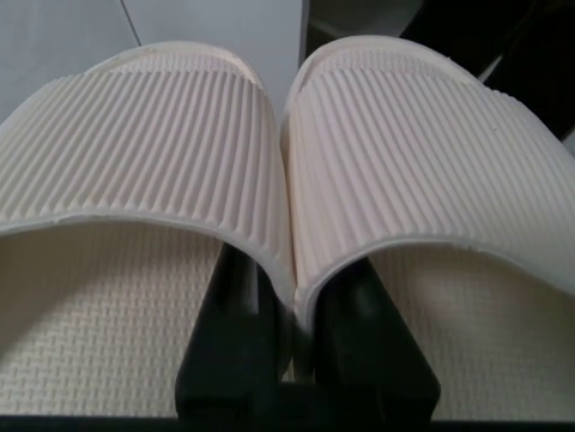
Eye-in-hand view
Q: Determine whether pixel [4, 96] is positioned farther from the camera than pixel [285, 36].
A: yes
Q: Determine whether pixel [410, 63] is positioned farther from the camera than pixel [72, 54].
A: no
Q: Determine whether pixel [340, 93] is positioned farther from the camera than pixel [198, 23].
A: no
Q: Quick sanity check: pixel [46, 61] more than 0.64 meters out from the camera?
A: yes
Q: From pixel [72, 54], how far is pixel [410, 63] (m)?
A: 1.025 meters
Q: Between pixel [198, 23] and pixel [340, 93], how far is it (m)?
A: 0.376 meters
